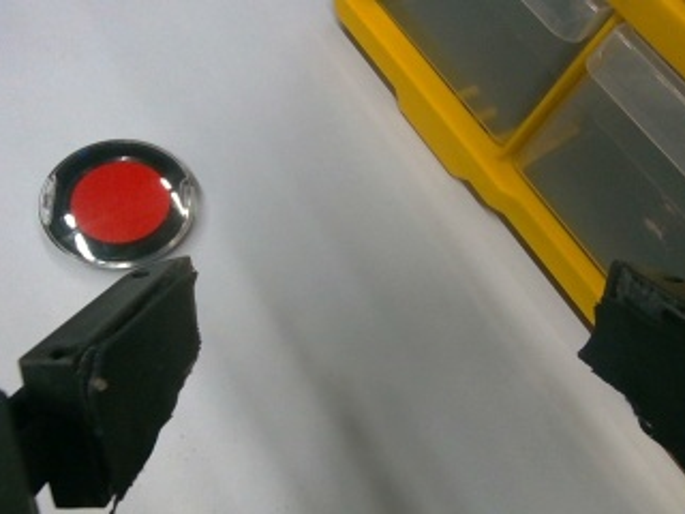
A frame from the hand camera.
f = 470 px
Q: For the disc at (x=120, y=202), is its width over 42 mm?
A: Yep.
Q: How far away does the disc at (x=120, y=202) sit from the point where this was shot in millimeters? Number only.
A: 198
